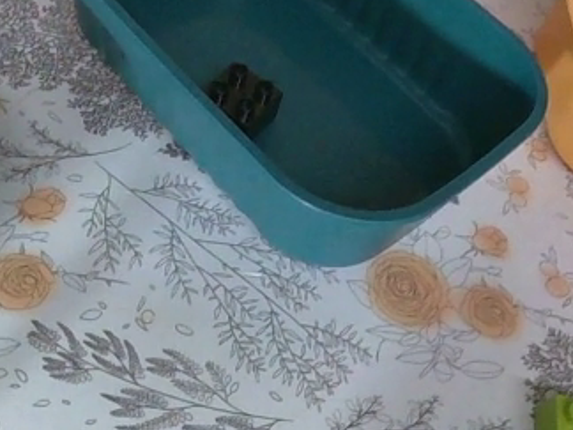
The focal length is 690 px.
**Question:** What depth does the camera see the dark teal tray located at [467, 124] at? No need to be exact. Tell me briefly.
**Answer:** 38 cm or so.

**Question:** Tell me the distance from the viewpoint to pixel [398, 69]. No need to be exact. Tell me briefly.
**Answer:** Roughly 40 cm.

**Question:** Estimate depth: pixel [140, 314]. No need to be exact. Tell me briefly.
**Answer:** Somewhere near 30 cm.

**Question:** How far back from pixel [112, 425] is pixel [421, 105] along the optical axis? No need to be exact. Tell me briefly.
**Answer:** Just about 12 cm.

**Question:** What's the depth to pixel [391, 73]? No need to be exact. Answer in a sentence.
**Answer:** I'd say 40 cm.

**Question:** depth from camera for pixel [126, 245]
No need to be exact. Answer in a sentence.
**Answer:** The camera is 31 cm from pixel [126, 245].

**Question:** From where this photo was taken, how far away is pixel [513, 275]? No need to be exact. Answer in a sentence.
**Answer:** I'd say 35 cm.

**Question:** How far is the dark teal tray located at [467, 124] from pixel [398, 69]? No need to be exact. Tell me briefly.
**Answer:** Best guess: 5 cm.

